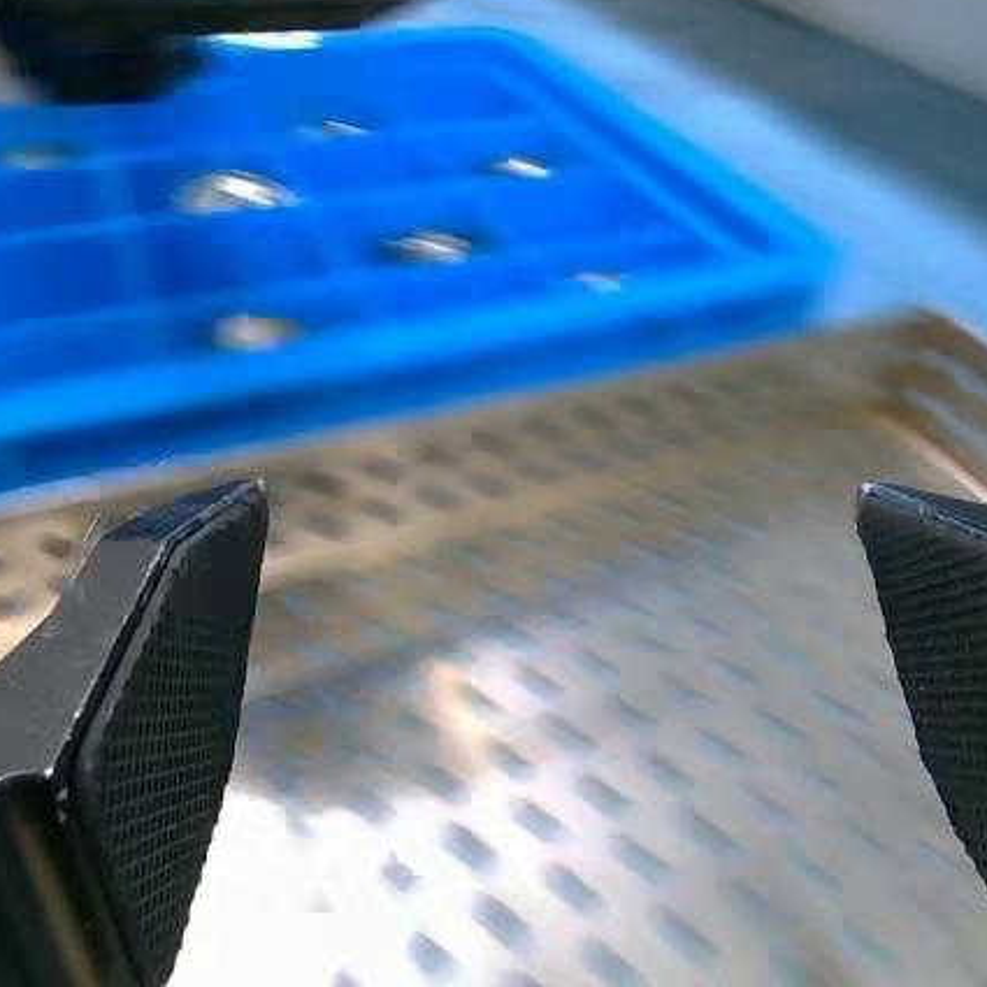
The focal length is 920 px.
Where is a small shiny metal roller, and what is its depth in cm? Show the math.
Position in the image: (221, 191)
Opposite edges: (179, 194), (281, 186)
Apparent size = √((281 − 179)² + (194 − 186)²) = 102 px
True size ≈ 3.4 cm
Distance from the camera = focal length × true size / apparent size = 920 × 3.4 / 102 = 30.7 cm
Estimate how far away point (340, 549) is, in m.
0.218
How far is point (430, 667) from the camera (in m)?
0.205
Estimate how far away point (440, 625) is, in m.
0.213
